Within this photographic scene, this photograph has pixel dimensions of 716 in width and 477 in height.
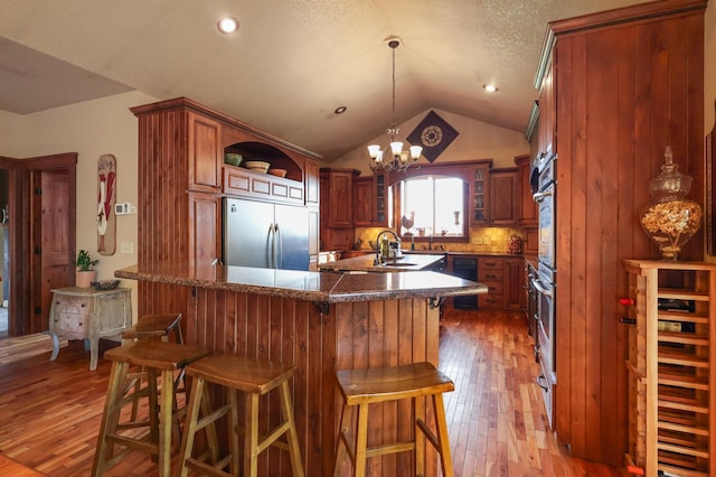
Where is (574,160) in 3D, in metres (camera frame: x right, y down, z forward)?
(1.23, -0.44, 1.94)

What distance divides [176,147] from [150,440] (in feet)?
7.65

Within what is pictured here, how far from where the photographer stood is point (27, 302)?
4117 mm

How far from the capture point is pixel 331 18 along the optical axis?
3182 mm

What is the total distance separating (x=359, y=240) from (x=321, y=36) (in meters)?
4.30

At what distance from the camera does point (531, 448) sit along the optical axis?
2.02 meters

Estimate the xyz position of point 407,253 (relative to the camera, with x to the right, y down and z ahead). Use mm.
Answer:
(809, 246, 5562)

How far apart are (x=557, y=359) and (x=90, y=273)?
13.7ft

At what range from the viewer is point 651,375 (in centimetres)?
162

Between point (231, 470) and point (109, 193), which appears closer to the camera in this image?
point (231, 470)

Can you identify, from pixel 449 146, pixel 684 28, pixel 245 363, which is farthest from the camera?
pixel 449 146

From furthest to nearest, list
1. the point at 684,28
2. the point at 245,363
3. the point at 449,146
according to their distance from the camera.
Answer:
the point at 449,146 > the point at 684,28 > the point at 245,363

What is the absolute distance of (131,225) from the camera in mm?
3404

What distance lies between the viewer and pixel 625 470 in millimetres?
1840

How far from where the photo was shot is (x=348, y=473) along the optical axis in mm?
1480

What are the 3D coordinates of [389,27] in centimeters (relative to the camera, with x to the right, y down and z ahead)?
(34, -223, 362)

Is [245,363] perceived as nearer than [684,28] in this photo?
Yes

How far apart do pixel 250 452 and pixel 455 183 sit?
19.6 feet

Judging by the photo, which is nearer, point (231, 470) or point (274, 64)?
point (231, 470)

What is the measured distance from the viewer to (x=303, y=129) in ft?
16.7

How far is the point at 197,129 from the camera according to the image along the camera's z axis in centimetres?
312

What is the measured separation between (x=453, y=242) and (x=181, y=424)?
203 inches

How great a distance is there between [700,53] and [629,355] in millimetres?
1596
